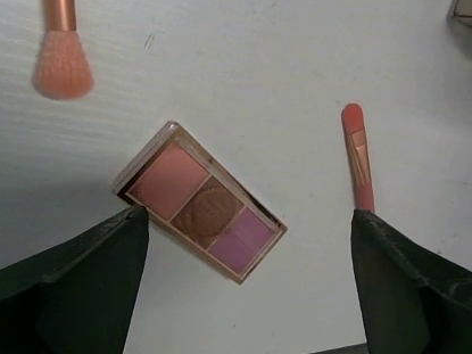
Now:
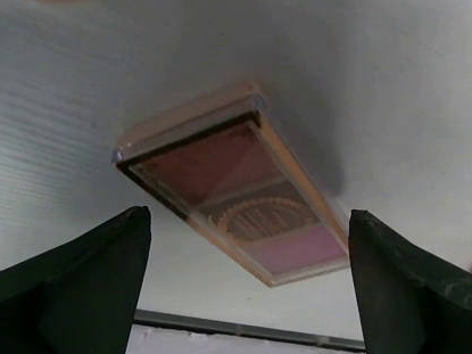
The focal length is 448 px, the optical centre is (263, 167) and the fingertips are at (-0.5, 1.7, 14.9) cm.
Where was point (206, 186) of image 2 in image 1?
[168, 196]
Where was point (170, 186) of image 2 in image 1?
[149, 203]
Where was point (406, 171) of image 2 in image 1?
[272, 152]
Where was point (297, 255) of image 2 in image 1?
[244, 243]
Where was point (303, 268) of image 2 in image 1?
[252, 255]
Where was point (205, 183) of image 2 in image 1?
[167, 194]
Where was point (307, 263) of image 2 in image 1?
[253, 249]
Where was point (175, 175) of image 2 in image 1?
[150, 193]
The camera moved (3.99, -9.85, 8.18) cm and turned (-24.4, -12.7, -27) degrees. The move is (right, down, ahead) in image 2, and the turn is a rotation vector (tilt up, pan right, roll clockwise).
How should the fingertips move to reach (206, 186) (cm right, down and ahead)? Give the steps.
Match in image 1: (168, 196)
Lens distortion: small
With the camera's turn undone = (168, 196) rotated by (24.4, 12.7, 27) degrees = (307, -21)
Parallax in y = -21 - 186 = -207 px
Pixels from centre = -21 - 167 = -188 px
Depth = (focal length × move down - pixels from centre × move ahead) / parallax = (448 × (-9.85) - (-188) × 8.18) / (-207) = (-4412.8 - (-1537.84)) / (-207) = -2874.96 / (-207) = 13.9 cm
Right of the camera = (x - centre x) × depth / focal length = (206 - 263) × 13.9 / 448 = -1.8 cm
Down from the camera = (y - centre y) × depth / focal length = (186 - 167) × 13.9 / 448 = 0.6 cm
From the fingertips = (right, down, depth) - fingertips = (-1.8, 0.6, 13.9) - (-0.5, 1.7, 14.9) = (-1.3, -1.1, -1.0) cm
Between the fingers? maybe
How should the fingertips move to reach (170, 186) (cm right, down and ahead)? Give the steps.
Match in image 1: (149, 203)
Lens distortion: small
With the camera's turn undone = (149, 203) rotated by (24.4, 12.7, 27) degrees = (286, -22)
Parallax in y = -22 - 186 = -208 px
Pixels from centre = -22 - 167 = -189 px
Depth = (focal length × move down - pixels from centre × move ahead) / parallax = (448 × (-9.85) - (-189) × 8.18) / (-208) = (-4412.8 - (-1546.02)) / (-208) = -2866.78 / (-208) = 13.8 cm
Right of the camera = (x - centre x) × depth / focal length = (170 - 263) × 13.8 / 448 = -2.9 cm
Down from the camera = (y - centre y) × depth / focal length = (186 - 167) × 13.8 / 448 = 0.6 cm
From the fingertips = (right, down, depth) - fingertips = (-2.9, 0.6, 13.8) - (-0.5, 1.7, 14.9) = (-2.4, -1.1, -1.1) cm
Between the fingers? maybe
